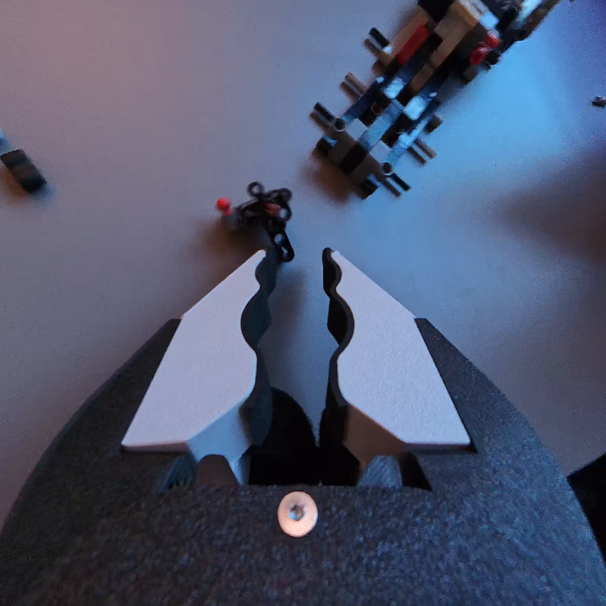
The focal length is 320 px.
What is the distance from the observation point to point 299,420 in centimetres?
15.0

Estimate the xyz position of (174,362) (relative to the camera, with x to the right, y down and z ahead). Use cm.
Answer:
(-3.2, 1.4, 8.2)

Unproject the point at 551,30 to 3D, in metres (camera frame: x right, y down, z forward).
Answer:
(0.208, -0.229, 0.260)

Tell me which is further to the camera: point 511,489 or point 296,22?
point 296,22

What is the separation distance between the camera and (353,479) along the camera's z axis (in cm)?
15.3

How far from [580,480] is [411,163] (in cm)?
25.5

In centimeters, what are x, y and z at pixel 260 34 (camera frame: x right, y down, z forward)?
(-2.4, -15.1, 17.4)

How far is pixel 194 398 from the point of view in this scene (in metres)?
0.073

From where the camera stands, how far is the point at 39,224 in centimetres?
12.9

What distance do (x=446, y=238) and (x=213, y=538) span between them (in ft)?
0.622

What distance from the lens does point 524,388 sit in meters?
0.194

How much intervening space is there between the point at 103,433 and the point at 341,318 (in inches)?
2.62

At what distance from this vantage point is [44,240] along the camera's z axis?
12.9cm

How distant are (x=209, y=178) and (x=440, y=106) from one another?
0.532ft

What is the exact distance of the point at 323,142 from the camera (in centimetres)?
16.8

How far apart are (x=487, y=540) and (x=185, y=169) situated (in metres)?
0.164

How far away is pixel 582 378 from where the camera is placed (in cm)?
20.9

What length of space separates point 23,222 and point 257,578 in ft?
0.495

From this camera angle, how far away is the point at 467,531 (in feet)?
0.163
